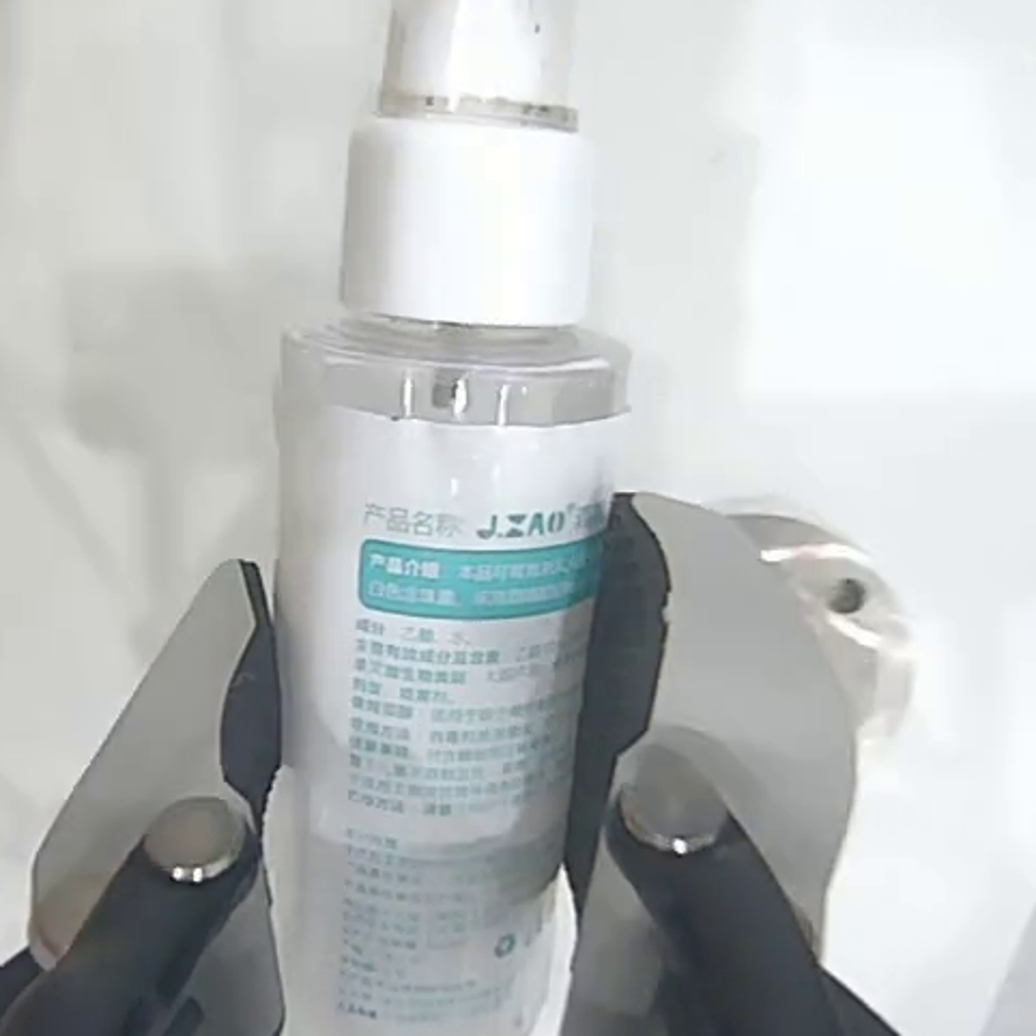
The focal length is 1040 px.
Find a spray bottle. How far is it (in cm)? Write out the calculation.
Pixel: (452, 418)
Edge pixels: (281, 441), (612, 448)
Size in pixels = sqrt((612 - 281)**2 + (448 - 441)**2) = 331 px
Real size ~ 3.5 cm
Depth = focal length * real size / size in pixels = 1040 * 3.5 / 331 = 11.0 cm
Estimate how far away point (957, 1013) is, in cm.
20.3
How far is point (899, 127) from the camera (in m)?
0.169
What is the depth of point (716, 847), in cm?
8.4
